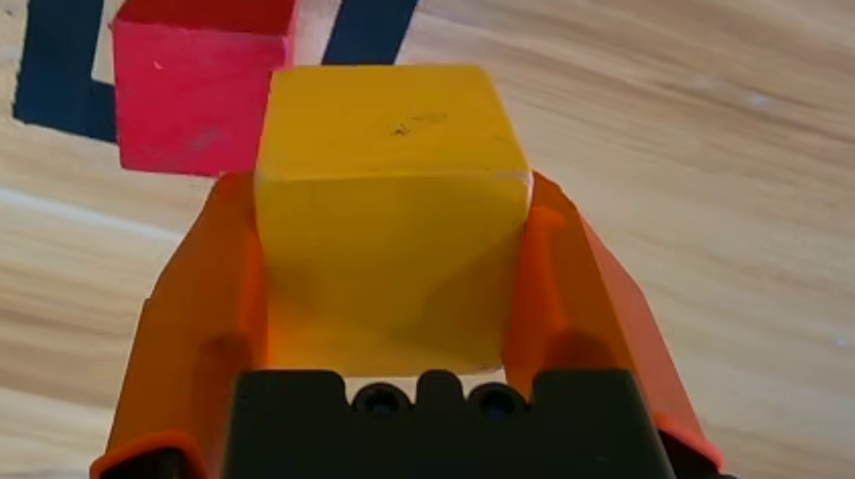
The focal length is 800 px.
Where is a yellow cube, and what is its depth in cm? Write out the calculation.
Pixel: (392, 175)
Edge pixels: (258, 221), (522, 221)
Size in pixels = 522 − 258 = 264 px
Real size ≈ 4.0 cm
Depth = focal length × real size / size in pixels = 800 × 4.0 / 264 = 12.1 cm
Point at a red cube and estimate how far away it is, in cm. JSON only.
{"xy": [202, 35], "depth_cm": 17.9}
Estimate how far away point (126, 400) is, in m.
0.09
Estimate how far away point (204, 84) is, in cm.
18.5
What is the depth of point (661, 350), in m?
0.10
